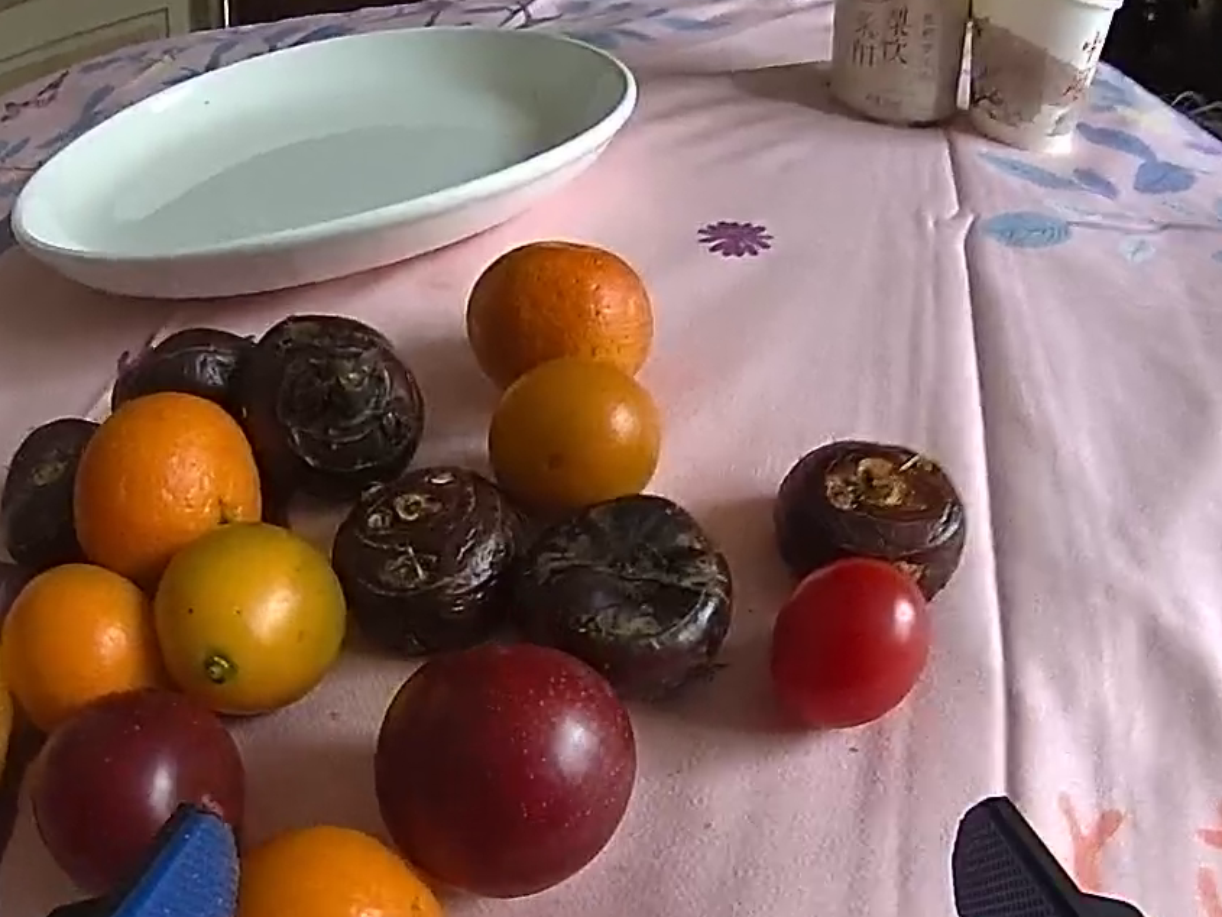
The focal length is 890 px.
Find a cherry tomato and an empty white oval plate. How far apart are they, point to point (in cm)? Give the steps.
Cherry tomato: pixel (848, 641), depth: about 15.0 cm
Empty white oval plate: pixel (334, 161), depth: about 35.2 cm
Offset in the image plane: about 24.7 cm
Depth offset = 35.2 - 15.0 = 20.2 cm
Distance = sqrt(offset in the image plane^2 + depth offset^2) = sqrt(24.7^2 + 20.2^2) = 31.9 cm
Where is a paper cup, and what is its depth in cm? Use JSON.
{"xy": [1039, 48], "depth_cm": 31.1}
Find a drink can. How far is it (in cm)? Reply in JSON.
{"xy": [901, 26], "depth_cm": 33.5}
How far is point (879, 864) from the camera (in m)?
0.142
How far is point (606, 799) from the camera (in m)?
0.125
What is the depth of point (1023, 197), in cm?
30.9
